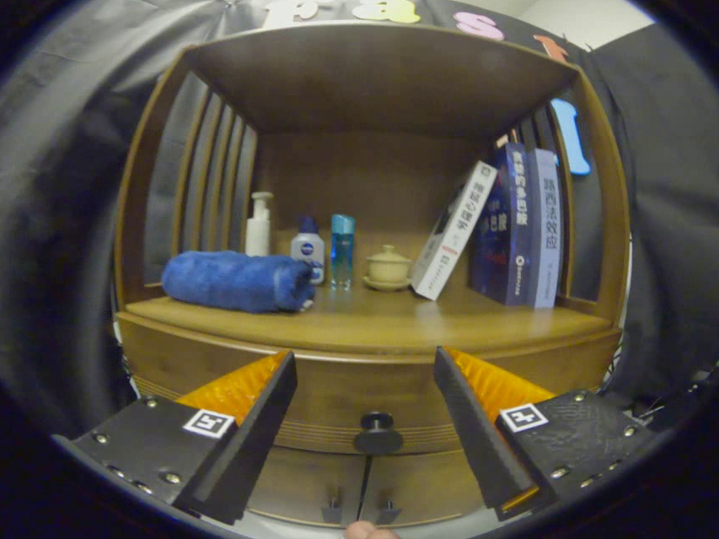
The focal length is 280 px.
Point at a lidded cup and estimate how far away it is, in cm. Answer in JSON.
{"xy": [388, 267], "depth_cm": 44.4}
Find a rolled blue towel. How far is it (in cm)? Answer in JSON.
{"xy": [238, 280], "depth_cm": 26.0}
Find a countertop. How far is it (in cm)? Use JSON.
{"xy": [368, 321], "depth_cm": 26.7}
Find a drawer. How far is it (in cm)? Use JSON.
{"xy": [360, 406], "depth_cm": 18.3}
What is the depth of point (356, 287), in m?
0.482
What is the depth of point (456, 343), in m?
0.204
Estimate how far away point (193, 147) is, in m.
0.303
